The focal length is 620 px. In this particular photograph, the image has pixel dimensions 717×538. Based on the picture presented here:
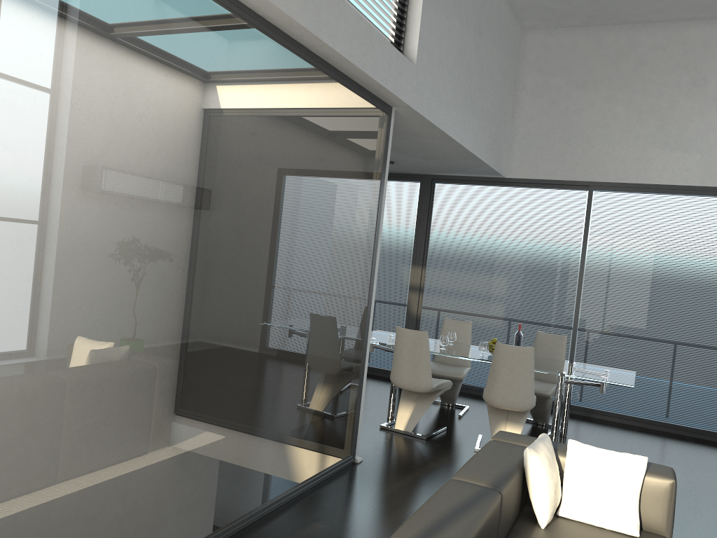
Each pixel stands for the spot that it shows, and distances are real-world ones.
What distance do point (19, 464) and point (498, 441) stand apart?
225cm

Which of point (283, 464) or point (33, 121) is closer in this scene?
point (33, 121)

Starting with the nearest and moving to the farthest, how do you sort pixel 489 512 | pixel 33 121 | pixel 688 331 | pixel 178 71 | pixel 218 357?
pixel 33 121 < pixel 489 512 < pixel 178 71 < pixel 218 357 < pixel 688 331

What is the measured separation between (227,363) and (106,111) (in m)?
1.39

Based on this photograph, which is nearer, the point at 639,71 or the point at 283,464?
the point at 283,464

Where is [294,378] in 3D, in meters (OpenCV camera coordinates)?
(-0.39, 0.67, 3.77)

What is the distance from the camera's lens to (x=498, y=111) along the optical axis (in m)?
6.97

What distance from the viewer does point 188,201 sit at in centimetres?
276

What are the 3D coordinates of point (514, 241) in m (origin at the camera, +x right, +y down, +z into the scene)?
(1.90, -0.34, 7.57)

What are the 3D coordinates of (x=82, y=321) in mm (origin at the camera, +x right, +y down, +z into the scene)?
(-1026, 196, 2307)

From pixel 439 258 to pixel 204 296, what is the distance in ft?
17.5

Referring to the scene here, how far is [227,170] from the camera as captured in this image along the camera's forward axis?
2986 mm

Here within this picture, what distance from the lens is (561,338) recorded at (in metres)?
6.48

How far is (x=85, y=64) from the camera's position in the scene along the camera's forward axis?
2.20 m

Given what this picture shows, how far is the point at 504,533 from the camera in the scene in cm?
271

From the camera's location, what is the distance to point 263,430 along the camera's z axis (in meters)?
3.52

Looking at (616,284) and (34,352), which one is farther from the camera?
(616,284)

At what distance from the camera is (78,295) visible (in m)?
2.28

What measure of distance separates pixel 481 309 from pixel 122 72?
5995 millimetres

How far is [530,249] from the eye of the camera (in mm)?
7466

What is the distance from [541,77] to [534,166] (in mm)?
1070

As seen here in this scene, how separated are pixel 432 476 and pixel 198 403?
2277 mm

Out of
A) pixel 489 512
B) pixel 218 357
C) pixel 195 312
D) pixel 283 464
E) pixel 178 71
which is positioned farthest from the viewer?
pixel 283 464
